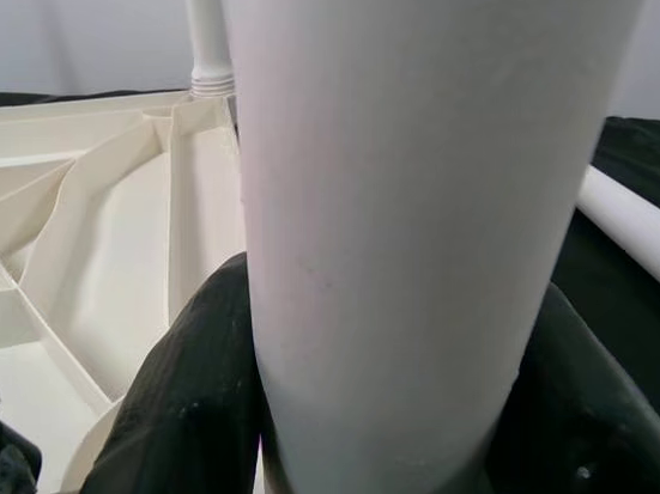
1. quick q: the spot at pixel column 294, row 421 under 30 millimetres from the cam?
no
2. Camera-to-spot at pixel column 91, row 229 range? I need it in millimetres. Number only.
334
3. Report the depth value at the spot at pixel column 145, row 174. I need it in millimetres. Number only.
423
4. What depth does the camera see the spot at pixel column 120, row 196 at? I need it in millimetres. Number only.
386
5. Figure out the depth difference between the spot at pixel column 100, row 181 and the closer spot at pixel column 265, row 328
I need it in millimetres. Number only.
332
